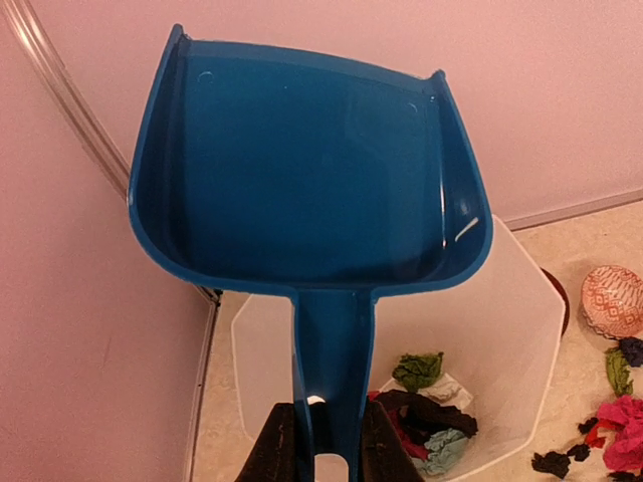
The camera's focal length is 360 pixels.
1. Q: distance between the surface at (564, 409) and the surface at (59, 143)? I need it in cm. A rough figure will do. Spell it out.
seventy-eight centimetres
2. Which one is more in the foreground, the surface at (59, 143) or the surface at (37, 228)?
the surface at (37, 228)
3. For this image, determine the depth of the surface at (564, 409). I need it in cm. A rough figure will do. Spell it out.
thirty-five centimetres
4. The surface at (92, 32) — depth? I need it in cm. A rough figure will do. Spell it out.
thirty-five centimetres
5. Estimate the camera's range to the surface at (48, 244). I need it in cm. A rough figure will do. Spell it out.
thirty-six centimetres
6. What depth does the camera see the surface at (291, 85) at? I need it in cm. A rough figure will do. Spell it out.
thirteen centimetres
